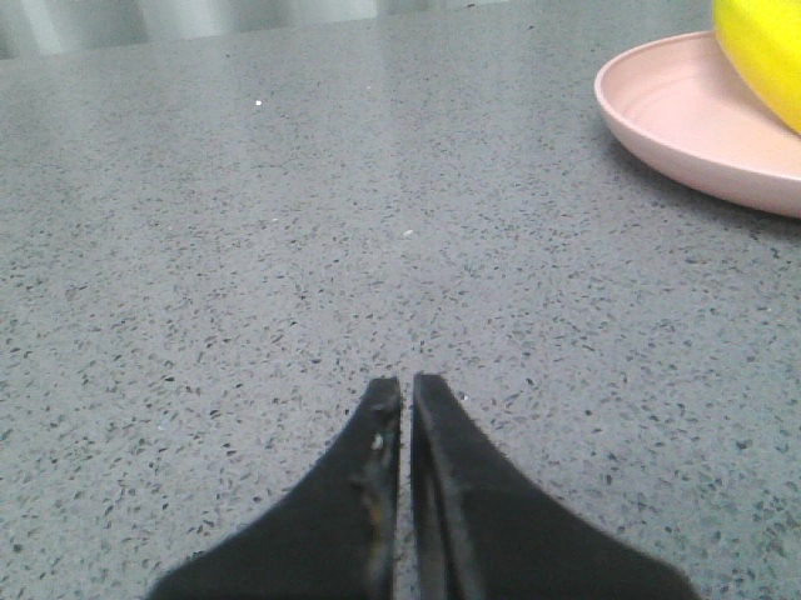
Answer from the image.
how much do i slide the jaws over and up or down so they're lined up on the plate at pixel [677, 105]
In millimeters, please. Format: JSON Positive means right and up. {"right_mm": 147, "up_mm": 41}
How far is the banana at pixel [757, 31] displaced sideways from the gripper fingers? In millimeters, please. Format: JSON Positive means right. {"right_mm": 166}
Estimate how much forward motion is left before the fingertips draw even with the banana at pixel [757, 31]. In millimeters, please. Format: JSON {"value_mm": 206}
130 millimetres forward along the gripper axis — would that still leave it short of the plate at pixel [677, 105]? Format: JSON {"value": true}
